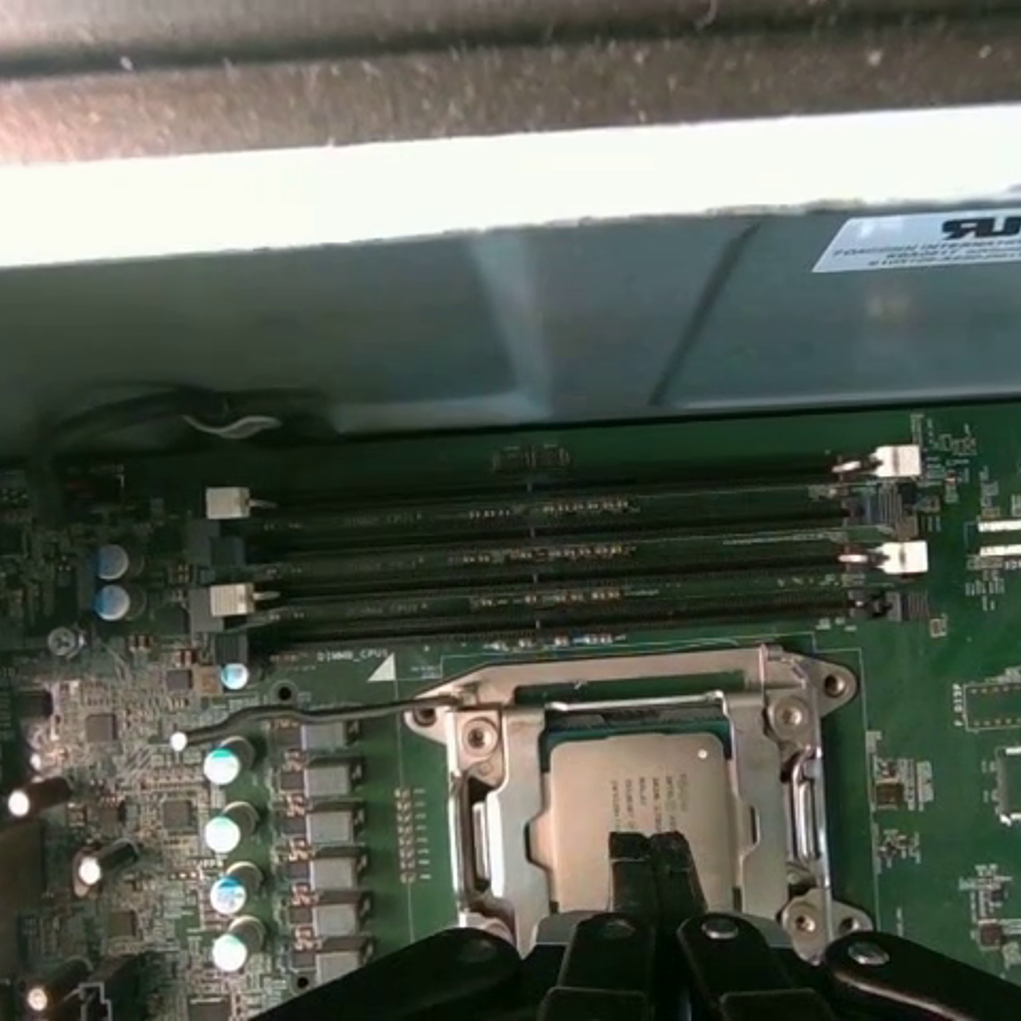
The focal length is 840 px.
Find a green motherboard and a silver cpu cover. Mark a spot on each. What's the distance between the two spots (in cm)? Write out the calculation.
Green motherboard: pixel (1013, 726), depth: about 19.4 cm
Silver cpu cover: pixel (479, 796), depth: about 18.8 cm
Difference in the image plane: about 12.4 cm
Depth difference = 19.4 - 18.8 = 0.6 cm
Straight-line distance = sqrt(difference in the image plane^2 + depth difference^2) = sqrt(12.4^2 + 0.6^2) = 12.4 cm
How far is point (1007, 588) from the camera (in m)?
0.195
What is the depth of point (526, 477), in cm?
19.4
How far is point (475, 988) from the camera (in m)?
0.097
